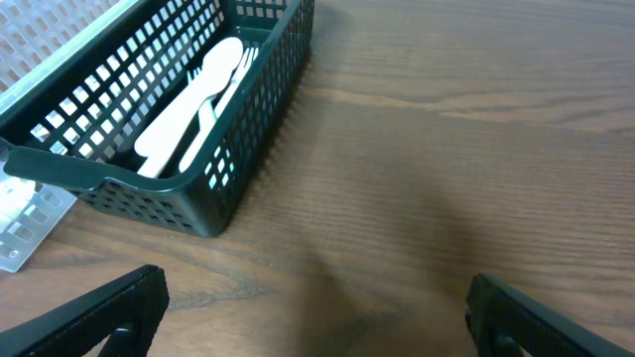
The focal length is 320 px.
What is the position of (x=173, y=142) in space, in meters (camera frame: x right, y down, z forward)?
(-0.118, -0.029, 0.267)

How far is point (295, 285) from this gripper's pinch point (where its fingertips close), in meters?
0.117

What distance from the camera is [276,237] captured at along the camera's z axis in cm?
22.6

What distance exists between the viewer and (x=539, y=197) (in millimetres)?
239

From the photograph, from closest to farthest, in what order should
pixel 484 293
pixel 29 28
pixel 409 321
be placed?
pixel 484 293 < pixel 409 321 < pixel 29 28

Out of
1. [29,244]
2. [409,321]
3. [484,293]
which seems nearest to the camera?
[484,293]

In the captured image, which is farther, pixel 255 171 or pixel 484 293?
pixel 255 171

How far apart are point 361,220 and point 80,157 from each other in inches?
8.24

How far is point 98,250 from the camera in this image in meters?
0.223

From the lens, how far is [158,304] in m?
0.093

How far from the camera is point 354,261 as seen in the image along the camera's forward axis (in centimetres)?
21.4

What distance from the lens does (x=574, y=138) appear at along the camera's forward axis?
0.273 m

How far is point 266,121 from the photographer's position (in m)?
0.256

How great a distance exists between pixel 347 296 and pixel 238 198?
0.342 feet

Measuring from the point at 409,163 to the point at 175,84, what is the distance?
0.767 feet

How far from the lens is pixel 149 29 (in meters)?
0.269

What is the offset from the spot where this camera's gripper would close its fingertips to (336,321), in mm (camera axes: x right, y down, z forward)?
(13, 52, 97)

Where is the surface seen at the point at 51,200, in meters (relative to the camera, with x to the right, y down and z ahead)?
(-0.188, 0.017, 0.227)

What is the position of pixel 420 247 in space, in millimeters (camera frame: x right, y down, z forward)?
(72, 48, 218)

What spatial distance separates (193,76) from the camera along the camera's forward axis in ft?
1.057

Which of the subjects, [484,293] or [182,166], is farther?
[182,166]

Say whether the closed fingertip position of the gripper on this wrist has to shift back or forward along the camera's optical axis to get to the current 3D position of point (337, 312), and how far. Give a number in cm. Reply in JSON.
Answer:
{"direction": "forward", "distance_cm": 10.0}

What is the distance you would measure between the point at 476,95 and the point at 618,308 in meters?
0.198

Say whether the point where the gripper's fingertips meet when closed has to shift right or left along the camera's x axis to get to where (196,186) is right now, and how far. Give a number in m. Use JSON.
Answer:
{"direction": "left", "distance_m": 0.059}

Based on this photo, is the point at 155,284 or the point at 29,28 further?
the point at 29,28

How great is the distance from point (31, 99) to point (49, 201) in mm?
76

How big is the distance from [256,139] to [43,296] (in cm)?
17.2
